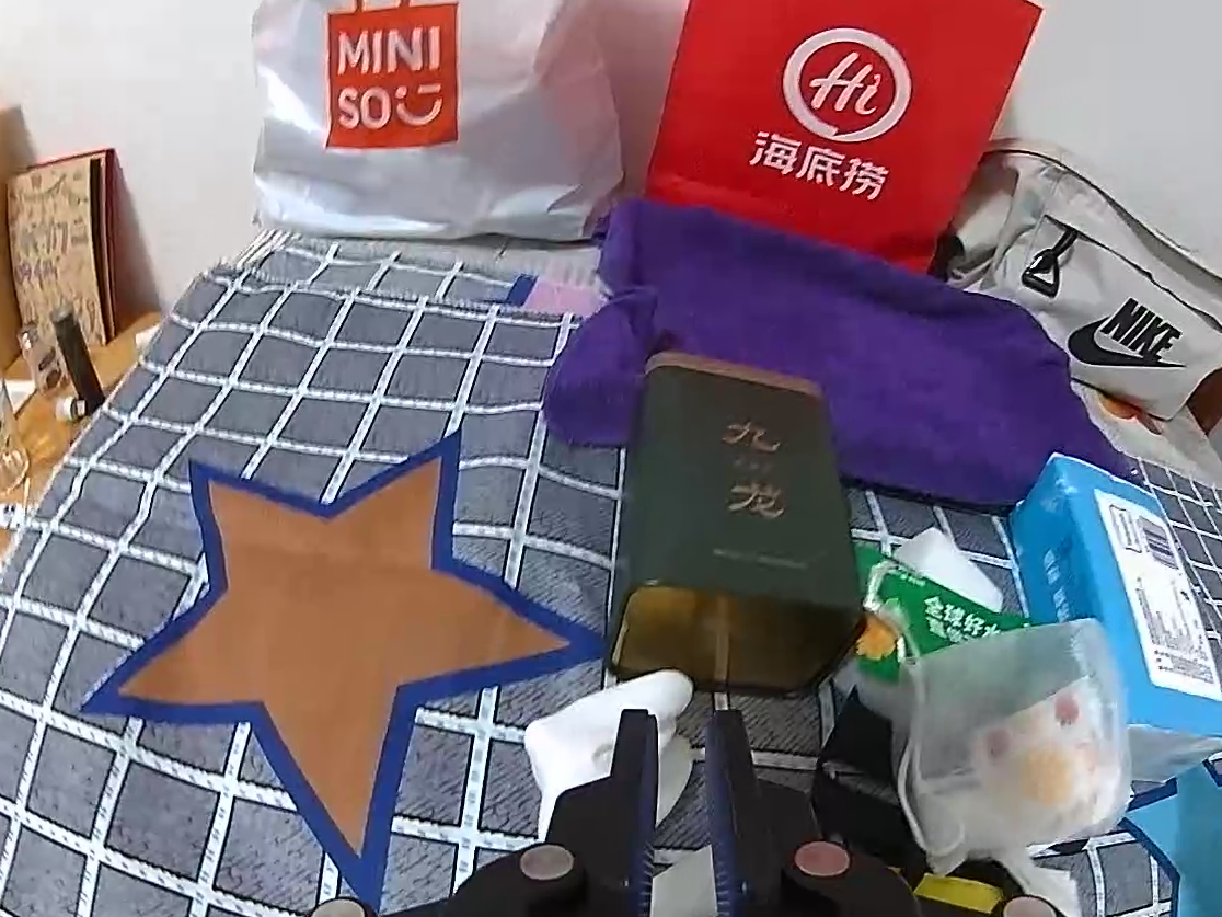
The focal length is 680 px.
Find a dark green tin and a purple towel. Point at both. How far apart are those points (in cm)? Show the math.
Dark green tin: pixel (742, 523), depth: about 22.0 cm
Purple towel: pixel (852, 358), depth: about 41.5 cm
Difference in the image plane: about 15.1 cm
Depth difference = 41.5 - 22.0 = 19.5 cm
Total distance = sqrt(difference in the image plane^2 + depth difference^2) = sqrt(15.1^2 + 19.5^2) = 24.7 cm
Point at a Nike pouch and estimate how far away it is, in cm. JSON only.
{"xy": [1103, 290], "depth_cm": 44.4}
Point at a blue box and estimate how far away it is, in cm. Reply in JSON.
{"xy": [1115, 566], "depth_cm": 27.1}
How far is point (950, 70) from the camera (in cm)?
33.8
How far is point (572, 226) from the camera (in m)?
0.407
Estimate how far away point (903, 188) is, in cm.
41.5
